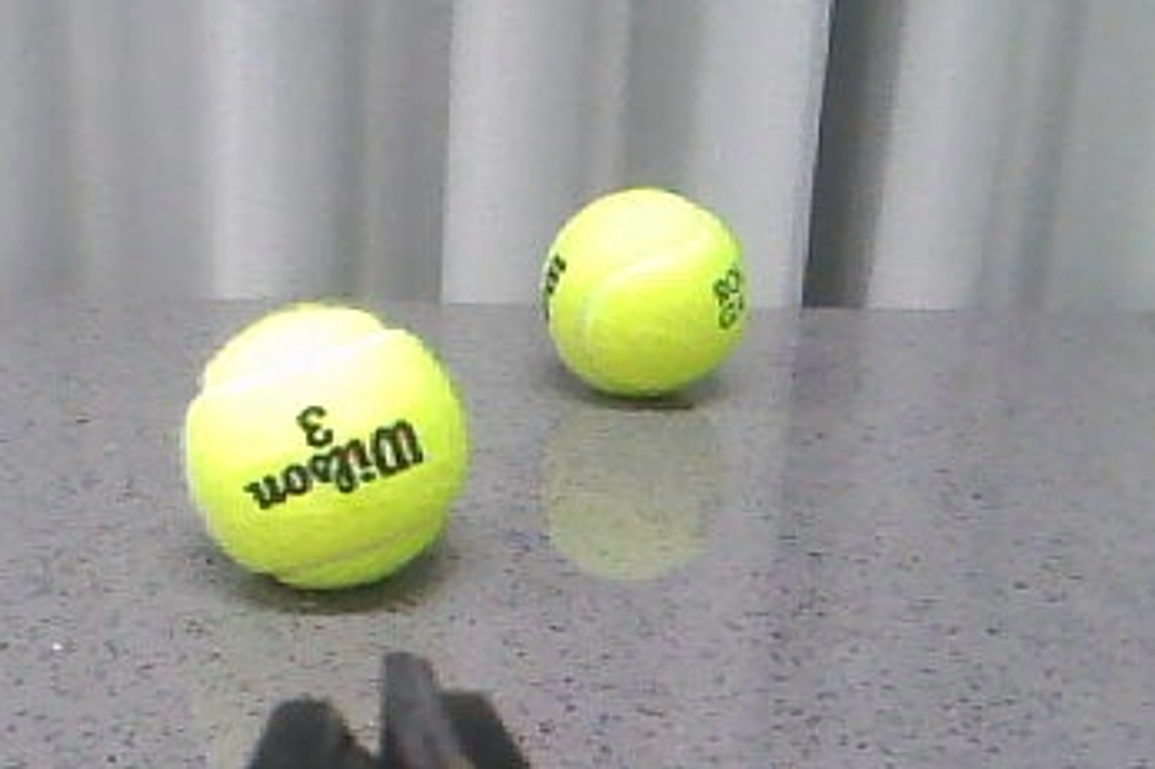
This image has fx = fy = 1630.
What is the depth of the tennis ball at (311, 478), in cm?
38.4
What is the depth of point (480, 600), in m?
0.39
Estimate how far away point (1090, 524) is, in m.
0.45
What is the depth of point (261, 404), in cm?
37.1
